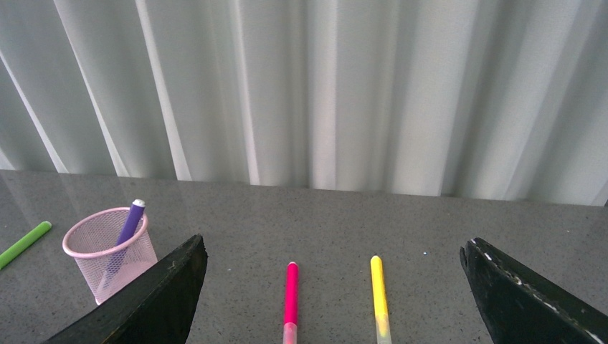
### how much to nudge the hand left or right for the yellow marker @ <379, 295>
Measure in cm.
Right: 8.3 cm

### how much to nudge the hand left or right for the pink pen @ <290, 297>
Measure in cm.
Left: 2.7 cm

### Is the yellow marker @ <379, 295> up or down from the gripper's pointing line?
Down

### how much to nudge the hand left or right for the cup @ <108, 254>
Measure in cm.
Left: 22.9 cm

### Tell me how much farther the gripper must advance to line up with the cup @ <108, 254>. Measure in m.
0.184 m

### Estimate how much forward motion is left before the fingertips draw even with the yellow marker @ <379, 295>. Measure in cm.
18.8 cm

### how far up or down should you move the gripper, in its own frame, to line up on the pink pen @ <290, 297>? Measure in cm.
Down: 25.5 cm

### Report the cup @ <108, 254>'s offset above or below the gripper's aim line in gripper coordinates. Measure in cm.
Down: 17.7 cm

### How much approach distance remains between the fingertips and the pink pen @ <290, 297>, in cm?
19.0 cm

